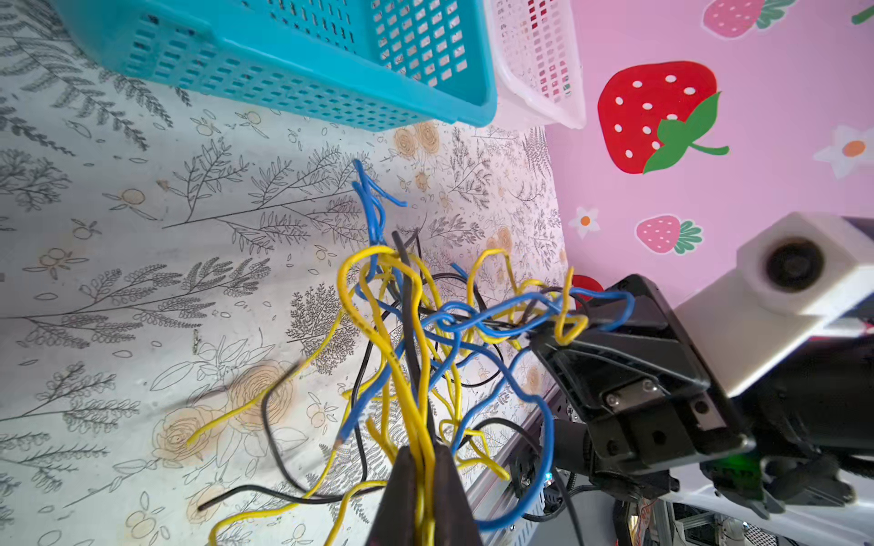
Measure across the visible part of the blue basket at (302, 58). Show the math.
True size: about 23.3 cm
Opposite edges: (103, 65), (491, 65)
Apparent size = 491 - 103 = 388 px
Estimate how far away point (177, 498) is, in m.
0.163
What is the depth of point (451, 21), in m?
0.244
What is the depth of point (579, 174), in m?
0.637
